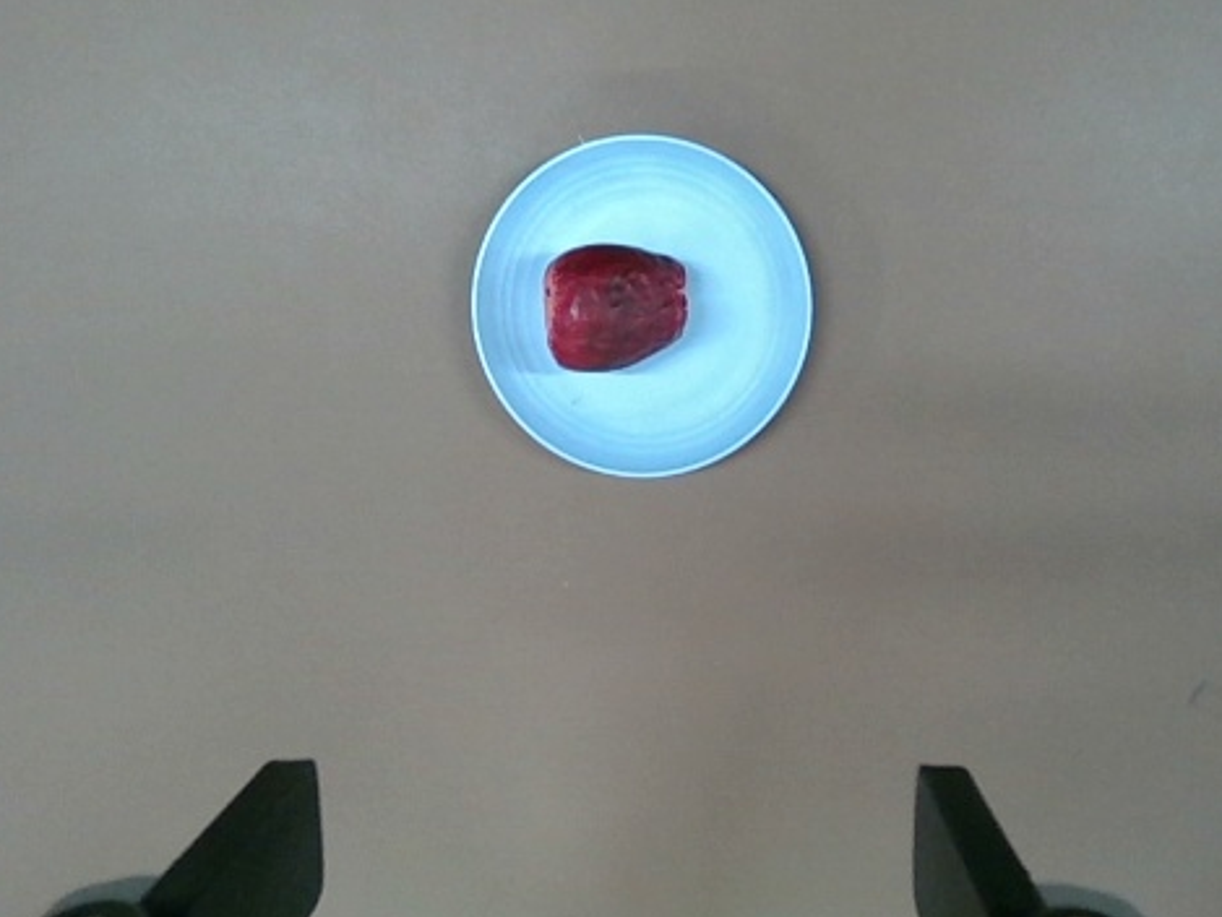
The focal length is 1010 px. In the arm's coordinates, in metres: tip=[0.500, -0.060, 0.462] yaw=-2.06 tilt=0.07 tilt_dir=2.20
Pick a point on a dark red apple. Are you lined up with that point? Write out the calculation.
Dark red apple: at (616, 308)
Going straight down, the gripper lands at: (687, 431)
Error right in the picture ≈ -0.036 m
Error up in the picture ≈ 0.076 m
Picture right, in the arm's axes = (cos(yaw), sin(yaw)) = (cos(-2.06), sin(-2.06)) = (-0.470, -0.883)
Picture up, in the arm's axes = (-sin(yaw), cos(yaw)) = (0.883, -0.470)
Move = error right × picture right + error up × picture up = -0.036 × (-0.470, -0.883) + 0.076 × (0.883, -0.470) = (0.084, -0.004) m
New position = tip + move = (0.500, -0.060) + (0.084, -0.004) = (0.584, -0.064) m
Distance to move = √(0.084² + (-0.004)²) = 0.084 m
Lined up (within 0.02 m)? 0.084 ≥ 0.02, so no
